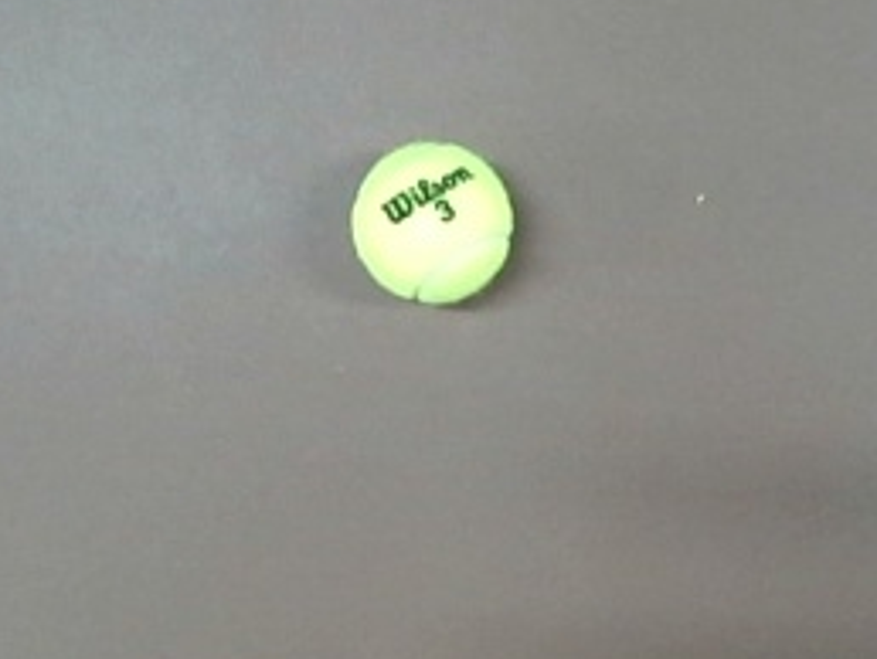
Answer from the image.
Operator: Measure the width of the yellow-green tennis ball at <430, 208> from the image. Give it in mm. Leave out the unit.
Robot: 68
